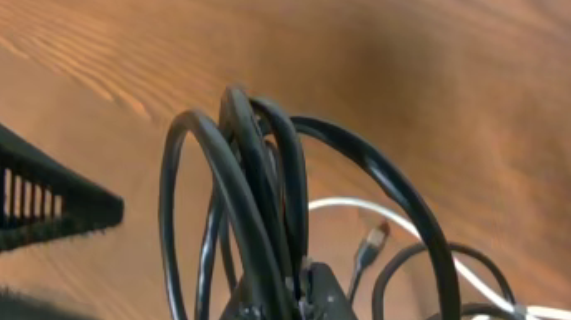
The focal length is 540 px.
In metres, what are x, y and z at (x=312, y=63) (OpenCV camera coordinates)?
(0.026, -0.093, 0.513)

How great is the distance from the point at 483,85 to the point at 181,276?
0.310 metres

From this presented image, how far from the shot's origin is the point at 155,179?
1.746ft

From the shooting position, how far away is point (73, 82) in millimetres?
613

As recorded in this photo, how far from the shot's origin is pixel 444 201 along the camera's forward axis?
43.2 centimetres

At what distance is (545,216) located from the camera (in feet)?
1.326

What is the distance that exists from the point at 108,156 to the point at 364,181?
0.272m

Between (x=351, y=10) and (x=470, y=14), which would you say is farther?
(x=351, y=10)

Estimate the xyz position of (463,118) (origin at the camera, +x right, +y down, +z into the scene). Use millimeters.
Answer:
(148, -35, 448)

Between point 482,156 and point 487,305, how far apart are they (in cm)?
11.4

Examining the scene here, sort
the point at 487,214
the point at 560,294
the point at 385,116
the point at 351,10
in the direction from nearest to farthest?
the point at 560,294 < the point at 487,214 < the point at 385,116 < the point at 351,10

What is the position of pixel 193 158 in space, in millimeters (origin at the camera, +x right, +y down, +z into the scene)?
(-89, -2, 522)

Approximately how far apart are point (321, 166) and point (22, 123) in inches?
14.62

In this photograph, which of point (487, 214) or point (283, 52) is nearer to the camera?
point (487, 214)

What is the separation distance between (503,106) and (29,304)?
383 millimetres

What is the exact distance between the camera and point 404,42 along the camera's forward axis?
487mm

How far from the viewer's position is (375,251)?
17.26 inches

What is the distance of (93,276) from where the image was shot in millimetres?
520

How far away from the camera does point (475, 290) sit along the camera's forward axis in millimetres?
405

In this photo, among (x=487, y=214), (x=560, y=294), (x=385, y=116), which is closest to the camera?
(x=560, y=294)

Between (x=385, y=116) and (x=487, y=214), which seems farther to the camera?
(x=385, y=116)

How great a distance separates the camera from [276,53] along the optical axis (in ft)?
1.740

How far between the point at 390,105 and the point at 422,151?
51 millimetres
